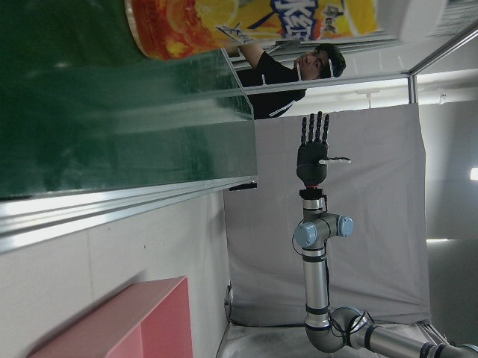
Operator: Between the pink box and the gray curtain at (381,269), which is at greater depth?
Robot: gray curtain
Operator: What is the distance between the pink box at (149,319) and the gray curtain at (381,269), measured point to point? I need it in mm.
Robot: 1255
